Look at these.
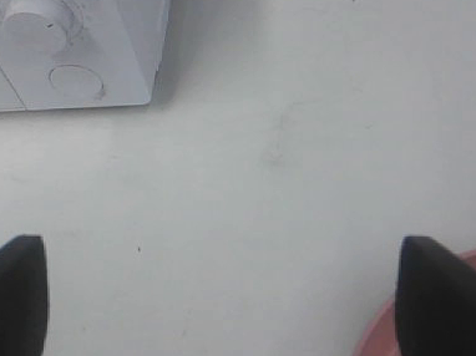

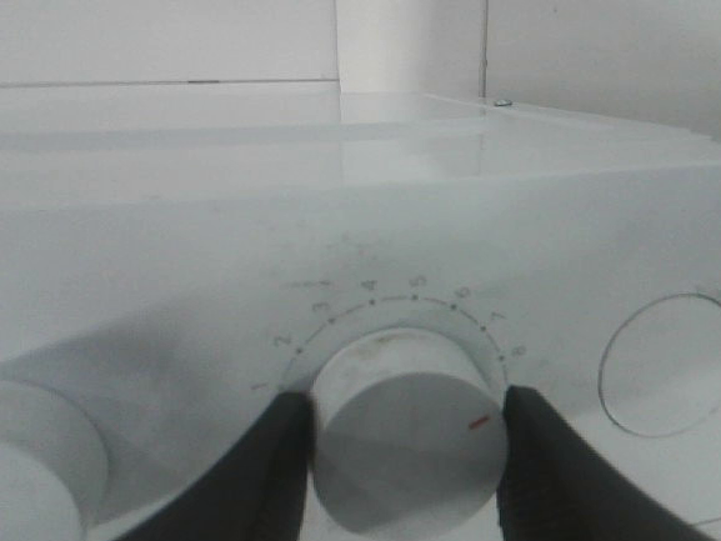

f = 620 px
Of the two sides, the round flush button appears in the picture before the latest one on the left.
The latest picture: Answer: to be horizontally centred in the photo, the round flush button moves left.
